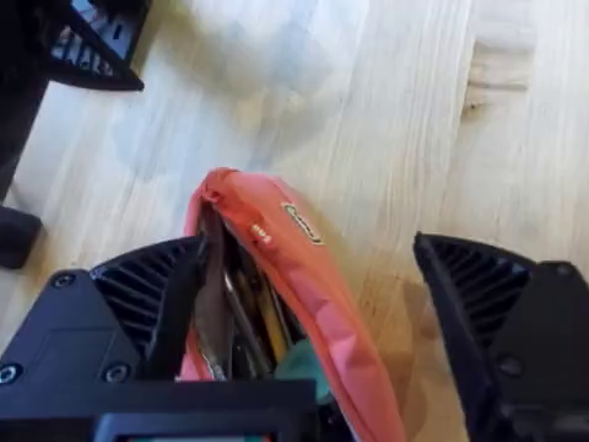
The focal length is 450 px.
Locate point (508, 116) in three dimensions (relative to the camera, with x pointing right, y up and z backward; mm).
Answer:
(165, 81, -339)

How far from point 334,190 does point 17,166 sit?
279 mm

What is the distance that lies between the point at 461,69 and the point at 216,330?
27.3 centimetres

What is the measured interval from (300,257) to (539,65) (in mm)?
250

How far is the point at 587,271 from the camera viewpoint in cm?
30.7

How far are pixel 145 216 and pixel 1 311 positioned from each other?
0.458ft

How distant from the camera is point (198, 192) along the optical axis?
0.877 feet

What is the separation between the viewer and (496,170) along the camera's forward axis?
0.332 metres

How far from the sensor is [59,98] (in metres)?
0.409

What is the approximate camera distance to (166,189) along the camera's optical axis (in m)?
0.373

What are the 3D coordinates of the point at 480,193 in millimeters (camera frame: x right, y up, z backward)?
(139, 21, -330)

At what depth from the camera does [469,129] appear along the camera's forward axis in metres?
0.341

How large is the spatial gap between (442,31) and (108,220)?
12.42 inches

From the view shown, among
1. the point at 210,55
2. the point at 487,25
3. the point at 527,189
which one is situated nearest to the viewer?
the point at 527,189

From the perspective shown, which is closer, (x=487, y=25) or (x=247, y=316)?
(x=247, y=316)

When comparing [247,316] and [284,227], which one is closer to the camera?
[284,227]

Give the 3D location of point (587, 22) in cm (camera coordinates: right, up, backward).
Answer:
(23.1, 15.7, -34.4)

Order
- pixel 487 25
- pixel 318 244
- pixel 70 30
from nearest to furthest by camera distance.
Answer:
pixel 70 30, pixel 318 244, pixel 487 25

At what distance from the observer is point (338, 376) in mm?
246

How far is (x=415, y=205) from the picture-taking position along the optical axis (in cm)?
33.6

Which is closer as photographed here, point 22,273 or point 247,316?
point 247,316

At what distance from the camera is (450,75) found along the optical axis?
13.91 inches

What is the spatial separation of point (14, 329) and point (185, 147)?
20.0cm
